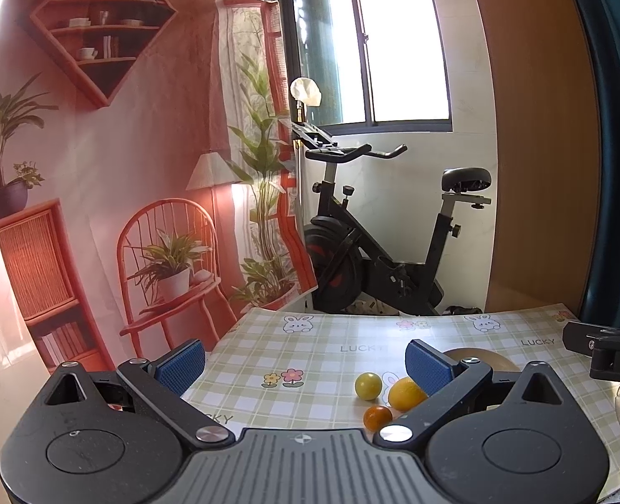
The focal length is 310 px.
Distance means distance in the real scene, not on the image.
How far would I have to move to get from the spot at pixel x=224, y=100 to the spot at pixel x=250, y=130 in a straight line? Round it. Roughly 17 centimeters.
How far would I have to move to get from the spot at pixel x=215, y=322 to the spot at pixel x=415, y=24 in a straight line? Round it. Roughly 178 centimeters.
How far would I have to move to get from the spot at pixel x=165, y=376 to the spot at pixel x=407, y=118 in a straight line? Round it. Roughly 174 centimeters.
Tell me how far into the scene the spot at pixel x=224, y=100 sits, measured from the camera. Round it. Roughly 104 centimeters.
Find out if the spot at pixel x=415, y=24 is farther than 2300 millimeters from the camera No.
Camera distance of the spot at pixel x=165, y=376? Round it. Roughly 10 centimeters.
